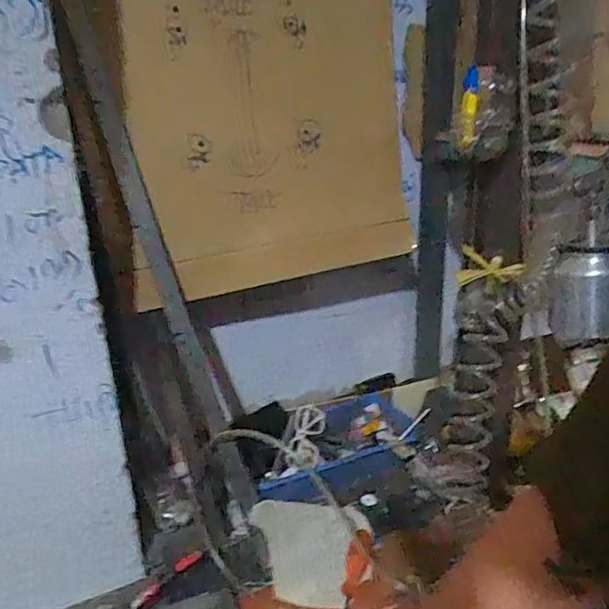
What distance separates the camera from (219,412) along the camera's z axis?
3.172 ft

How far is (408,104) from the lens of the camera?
3.247 feet

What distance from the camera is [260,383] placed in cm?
101.6

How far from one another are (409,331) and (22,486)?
0.743 metres

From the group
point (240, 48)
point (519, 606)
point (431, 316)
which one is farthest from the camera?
point (431, 316)

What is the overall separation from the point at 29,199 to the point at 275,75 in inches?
22.85

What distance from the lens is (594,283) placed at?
0.687 m

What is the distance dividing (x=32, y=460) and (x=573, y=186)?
76.7 centimetres

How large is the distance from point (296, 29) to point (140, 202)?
36.3 cm

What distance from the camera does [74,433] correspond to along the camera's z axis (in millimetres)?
690

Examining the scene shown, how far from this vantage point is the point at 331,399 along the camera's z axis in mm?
1094

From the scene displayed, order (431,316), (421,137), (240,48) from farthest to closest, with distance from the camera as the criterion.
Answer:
1. (431,316)
2. (421,137)
3. (240,48)

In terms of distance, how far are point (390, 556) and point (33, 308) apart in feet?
1.911

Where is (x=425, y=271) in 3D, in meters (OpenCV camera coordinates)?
(0.240, -0.065, 1.101)

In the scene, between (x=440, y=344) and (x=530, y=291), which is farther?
(x=440, y=344)

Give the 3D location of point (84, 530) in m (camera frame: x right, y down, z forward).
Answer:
(-0.292, 0.300, 0.735)

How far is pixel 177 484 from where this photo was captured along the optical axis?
36.00 inches

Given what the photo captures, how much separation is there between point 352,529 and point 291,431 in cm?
22.3

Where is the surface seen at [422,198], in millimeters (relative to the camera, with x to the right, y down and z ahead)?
(216, -195, 1020)

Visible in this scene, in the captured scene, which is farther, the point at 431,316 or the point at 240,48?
the point at 431,316

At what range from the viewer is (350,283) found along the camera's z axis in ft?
3.429

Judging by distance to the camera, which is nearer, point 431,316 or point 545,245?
point 545,245

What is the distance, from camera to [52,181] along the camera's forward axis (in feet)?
1.961
